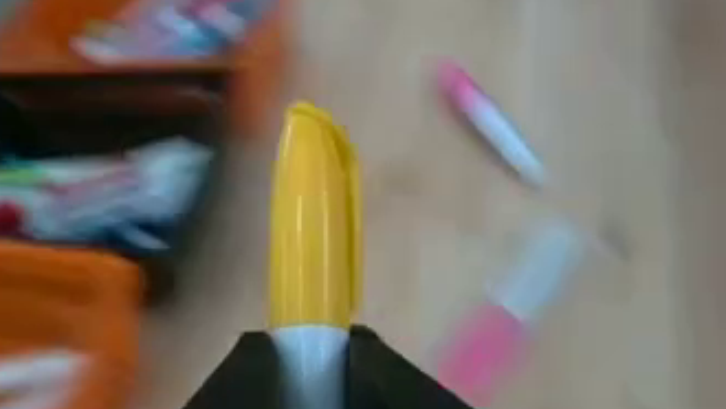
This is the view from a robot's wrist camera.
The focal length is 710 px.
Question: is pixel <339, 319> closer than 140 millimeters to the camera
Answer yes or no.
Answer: yes

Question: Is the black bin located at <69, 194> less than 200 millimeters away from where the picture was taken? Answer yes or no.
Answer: no

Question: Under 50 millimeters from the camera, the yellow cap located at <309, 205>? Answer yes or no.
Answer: no

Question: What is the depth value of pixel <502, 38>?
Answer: 395 millimeters

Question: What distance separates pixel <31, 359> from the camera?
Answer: 258 millimeters

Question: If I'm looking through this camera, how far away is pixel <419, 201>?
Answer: 320 millimeters

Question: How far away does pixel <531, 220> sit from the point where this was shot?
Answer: 305 millimeters

